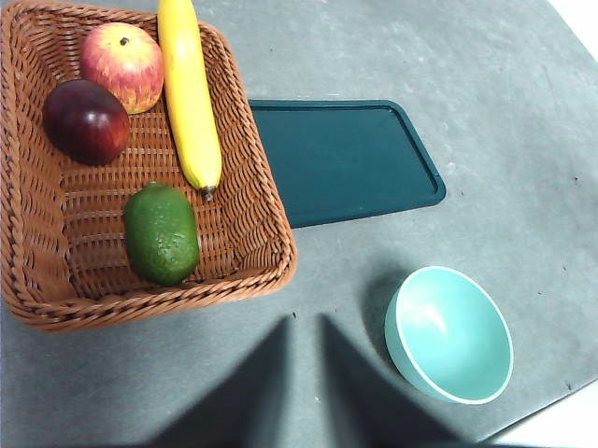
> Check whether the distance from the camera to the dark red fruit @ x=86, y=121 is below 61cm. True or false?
True.
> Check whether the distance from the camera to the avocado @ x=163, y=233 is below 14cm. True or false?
False.
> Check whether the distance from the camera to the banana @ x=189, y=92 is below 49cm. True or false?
True.
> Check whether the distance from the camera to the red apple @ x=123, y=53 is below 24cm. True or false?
False.
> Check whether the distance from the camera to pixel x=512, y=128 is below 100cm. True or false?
True.
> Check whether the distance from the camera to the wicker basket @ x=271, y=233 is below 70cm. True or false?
True.
